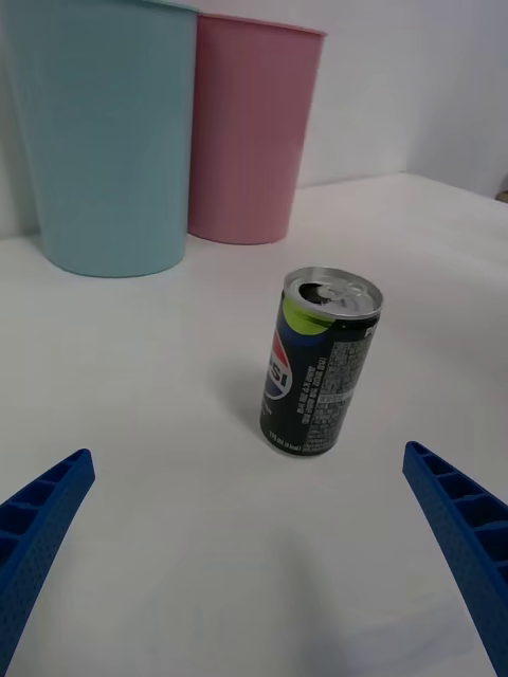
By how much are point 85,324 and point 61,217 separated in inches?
4.41

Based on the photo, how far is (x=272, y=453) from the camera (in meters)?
0.252

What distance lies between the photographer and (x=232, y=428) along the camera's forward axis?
0.266 meters

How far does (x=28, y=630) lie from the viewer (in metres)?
0.165

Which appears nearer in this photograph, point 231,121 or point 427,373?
point 427,373

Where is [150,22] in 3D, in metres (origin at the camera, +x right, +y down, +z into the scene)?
(-0.075, -0.235, 0.304)

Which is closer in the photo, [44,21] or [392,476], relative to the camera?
[392,476]

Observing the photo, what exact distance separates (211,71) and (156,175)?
130mm

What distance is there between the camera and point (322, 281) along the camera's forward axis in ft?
0.725

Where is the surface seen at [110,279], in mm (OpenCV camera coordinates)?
(-140, -60, 411)

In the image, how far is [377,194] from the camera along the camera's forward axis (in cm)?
77.1

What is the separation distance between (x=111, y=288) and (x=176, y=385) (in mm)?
154

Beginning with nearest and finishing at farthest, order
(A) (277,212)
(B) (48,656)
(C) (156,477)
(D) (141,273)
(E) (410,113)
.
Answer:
(B) (48,656), (C) (156,477), (D) (141,273), (A) (277,212), (E) (410,113)

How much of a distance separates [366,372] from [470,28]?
0.888m

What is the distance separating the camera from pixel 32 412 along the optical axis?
26.2cm

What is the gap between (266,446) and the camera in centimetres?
25.6

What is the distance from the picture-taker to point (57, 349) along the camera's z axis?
0.316 meters

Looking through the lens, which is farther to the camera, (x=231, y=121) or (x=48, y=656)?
(x=231, y=121)

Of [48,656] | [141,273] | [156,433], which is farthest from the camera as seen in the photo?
[141,273]

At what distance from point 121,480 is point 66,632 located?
7.3cm

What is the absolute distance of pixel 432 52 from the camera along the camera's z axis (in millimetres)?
787

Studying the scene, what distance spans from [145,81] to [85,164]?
0.271ft

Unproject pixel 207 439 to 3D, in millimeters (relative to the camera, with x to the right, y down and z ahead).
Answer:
(-27, 61, 256)
